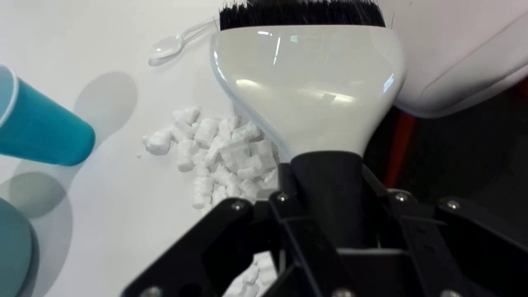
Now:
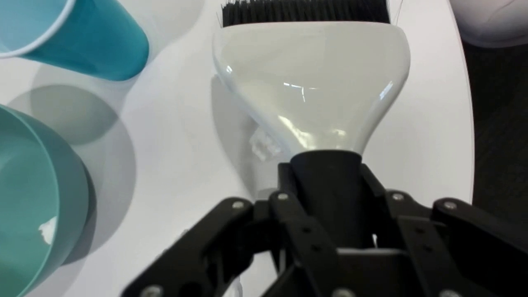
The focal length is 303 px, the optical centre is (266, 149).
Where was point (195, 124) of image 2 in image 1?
[121, 195]
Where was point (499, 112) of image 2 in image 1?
[494, 177]
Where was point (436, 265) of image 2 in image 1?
on the gripper
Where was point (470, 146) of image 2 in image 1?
hidden
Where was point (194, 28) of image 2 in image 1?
[128, 123]
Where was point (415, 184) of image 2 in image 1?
hidden
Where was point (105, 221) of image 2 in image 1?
[43, 281]
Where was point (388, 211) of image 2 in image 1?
on the gripper
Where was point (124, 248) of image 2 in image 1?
out of view
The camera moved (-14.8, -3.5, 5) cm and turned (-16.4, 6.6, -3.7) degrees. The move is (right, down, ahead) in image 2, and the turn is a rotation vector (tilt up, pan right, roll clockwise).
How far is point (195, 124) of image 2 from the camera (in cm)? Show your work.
In image 1: (121, 195)
Lens distortion: small
With the camera's turn undone = (121, 195) rotated by (16.4, -6.6, 3.7) degrees = (75, 96)
Parallax in x = 75 - 195 = -120 px
Pixels from centre = 75 - 266 = -191 px
Depth = (focal length * move right - pixels from centre * move ahead) / parallax = (303 * (-14.8) - (-191) * 5) / (-120) = (-4484.4 - (-955)) / (-120) = -3529.4 / (-120) = 29.4 cm
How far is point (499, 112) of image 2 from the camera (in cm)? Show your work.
In image 1: (494, 177)
Lens distortion: small
With the camera's turn undone = (494, 177) rotated by (16.4, -6.6, 3.7) degrees = (446, 103)
Parallax in x = 446 - 499 = -53 px
Pixels from centre = 446 - 266 = 180 px
Depth = (focal length * move right - pixels from centre * move ahead) / parallax = (303 * (-14.8) - 180 * 5) / (-53) = (-4484.4 - 900) / (-53) = -5384.4 / (-53) = 101.6 cm
